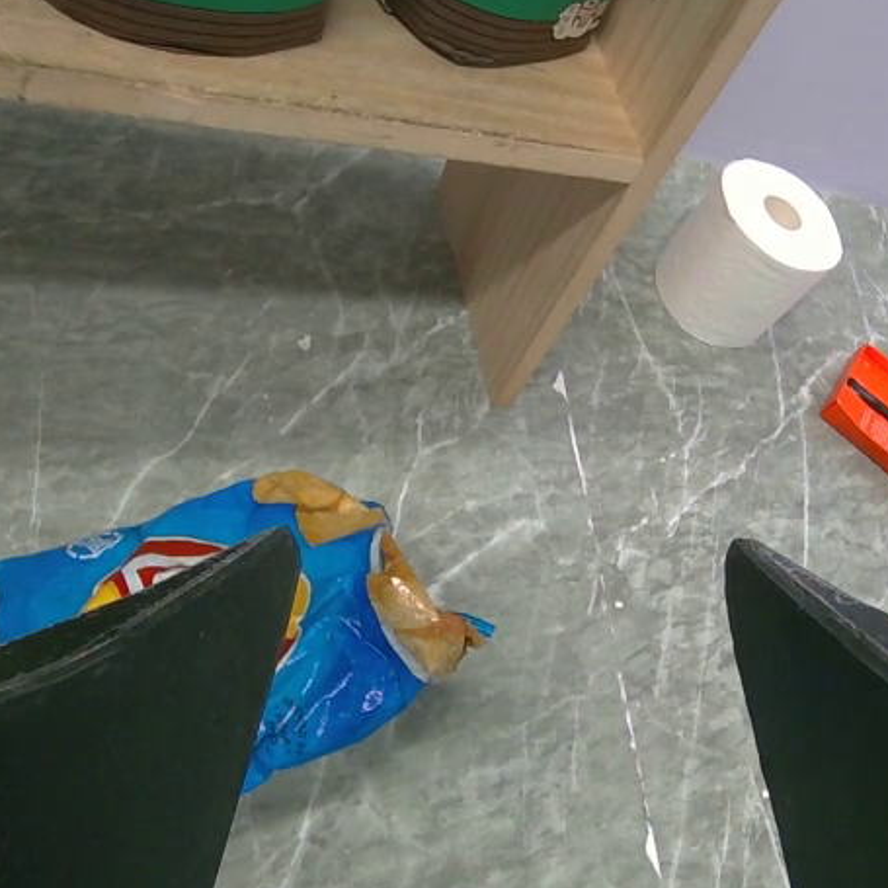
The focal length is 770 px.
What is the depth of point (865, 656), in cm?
8.7
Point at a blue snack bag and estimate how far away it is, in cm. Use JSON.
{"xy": [369, 637], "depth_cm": 31.5}
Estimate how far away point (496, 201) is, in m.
0.49
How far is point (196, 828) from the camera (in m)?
0.11
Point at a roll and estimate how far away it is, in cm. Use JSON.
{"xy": [760, 242], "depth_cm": 54.8}
